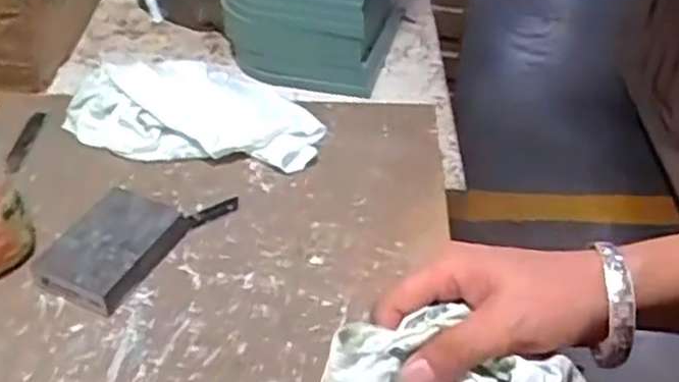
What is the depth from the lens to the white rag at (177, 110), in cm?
72.0
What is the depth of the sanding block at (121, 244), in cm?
58.4
